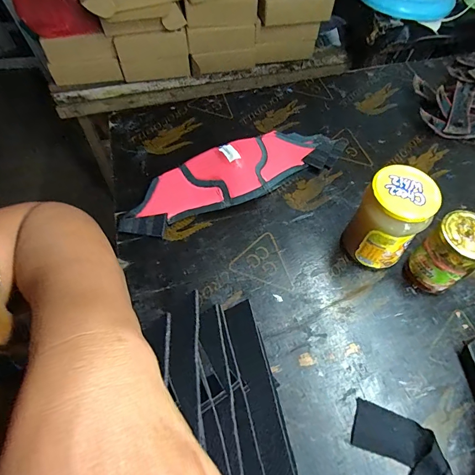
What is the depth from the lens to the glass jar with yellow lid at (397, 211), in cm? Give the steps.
Edge pixels: (420, 170), (359, 264)
Actual size parallel to the image plane ≈ 14.1 cm
Apparent size = sqrt((420 - 359)^2 + (264 - 170)^2) = 112 px
Focal length ≈ 340 px
Distance = focal length * actual size / apparent size = 340 * 14.1 / 112 = 42.8 cm
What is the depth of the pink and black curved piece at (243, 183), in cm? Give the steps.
Edge pixels: (119, 231), (343, 140)
Actual size parallel to the image plane ≈ 36.8 cm
Apparent size = sqrt((343 - 119)^2 + (231 - 140)^2) = 242 px
Distance = focal length * actual size / apparent size = 340 * 36.8 / 242 = 51.7 cm
